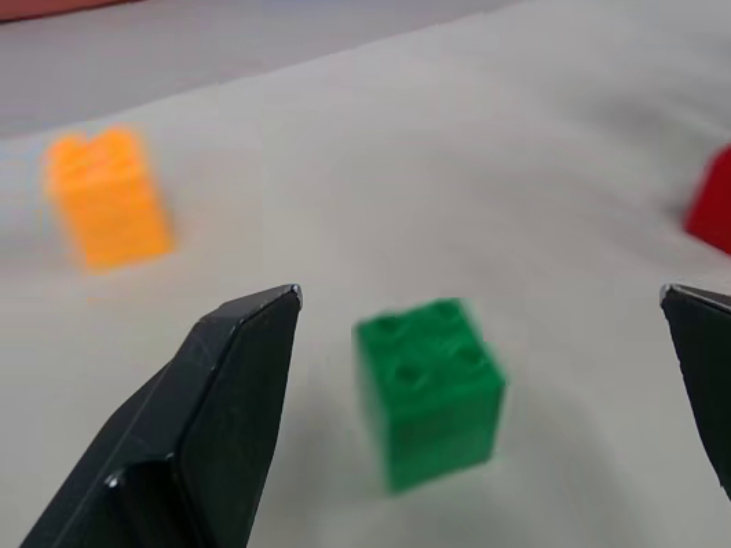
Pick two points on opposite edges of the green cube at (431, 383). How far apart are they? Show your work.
Actual size ≈ 4.5 cm
Endpoints: (410, 310), (456, 470)
Size in the image = √((456 - 410)² + (470 - 310)²) = 166 px
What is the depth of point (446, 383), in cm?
12.7
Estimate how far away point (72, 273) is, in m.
0.197
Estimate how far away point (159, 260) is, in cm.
20.4
